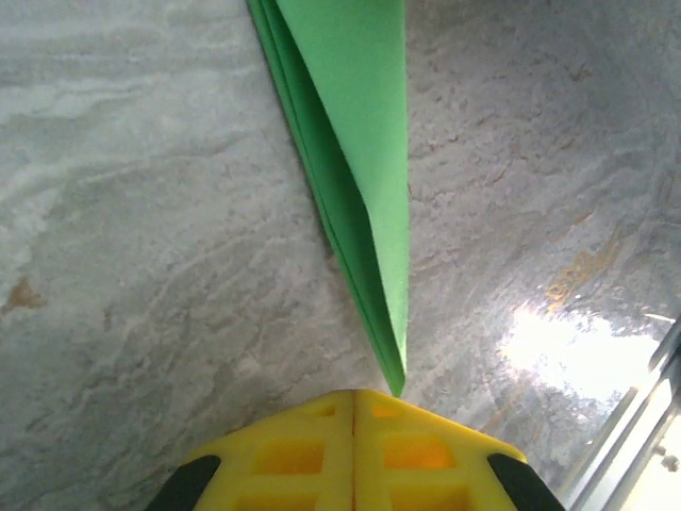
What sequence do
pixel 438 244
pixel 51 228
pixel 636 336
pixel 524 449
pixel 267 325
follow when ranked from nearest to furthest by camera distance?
pixel 51 228, pixel 267 325, pixel 438 244, pixel 524 449, pixel 636 336

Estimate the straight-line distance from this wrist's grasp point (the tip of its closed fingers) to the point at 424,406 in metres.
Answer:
0.029

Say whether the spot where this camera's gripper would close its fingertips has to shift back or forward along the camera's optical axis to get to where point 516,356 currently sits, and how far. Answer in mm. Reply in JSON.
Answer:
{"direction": "forward", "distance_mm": 43}

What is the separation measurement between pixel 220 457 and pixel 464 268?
0.077 m

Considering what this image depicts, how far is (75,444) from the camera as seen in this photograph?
6.7 cm

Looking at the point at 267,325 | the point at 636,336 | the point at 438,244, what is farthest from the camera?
the point at 636,336

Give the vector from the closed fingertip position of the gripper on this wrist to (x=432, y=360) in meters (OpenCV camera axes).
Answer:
(0.022, -0.007, 0.020)

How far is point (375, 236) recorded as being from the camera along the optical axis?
3.45 inches

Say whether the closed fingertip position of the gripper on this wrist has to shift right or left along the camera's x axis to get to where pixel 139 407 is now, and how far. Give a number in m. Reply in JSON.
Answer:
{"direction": "left", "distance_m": 0.037}

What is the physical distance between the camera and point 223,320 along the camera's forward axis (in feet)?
0.255

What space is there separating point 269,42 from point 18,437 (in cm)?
7.5

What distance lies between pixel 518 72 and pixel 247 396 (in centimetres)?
10.7

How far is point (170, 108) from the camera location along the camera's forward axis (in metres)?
0.067

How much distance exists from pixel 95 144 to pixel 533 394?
149mm

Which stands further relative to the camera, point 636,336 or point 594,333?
point 636,336

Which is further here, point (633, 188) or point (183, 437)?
point (633, 188)

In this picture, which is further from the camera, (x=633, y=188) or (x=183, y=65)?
(x=633, y=188)

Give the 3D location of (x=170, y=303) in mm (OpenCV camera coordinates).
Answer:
(-30, 8, 72)

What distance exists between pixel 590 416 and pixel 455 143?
0.142 meters

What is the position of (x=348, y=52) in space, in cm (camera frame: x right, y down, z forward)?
(0.1, -3.9, 7.9)

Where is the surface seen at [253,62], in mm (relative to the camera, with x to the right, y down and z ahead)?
(-16, -34, 73)

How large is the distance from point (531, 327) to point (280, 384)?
3.58 inches

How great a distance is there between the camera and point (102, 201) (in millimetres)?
64

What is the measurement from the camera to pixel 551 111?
0.125 m

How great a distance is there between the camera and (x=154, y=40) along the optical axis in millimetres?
64

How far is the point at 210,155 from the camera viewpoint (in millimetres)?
71

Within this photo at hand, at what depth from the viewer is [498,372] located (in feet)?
0.430
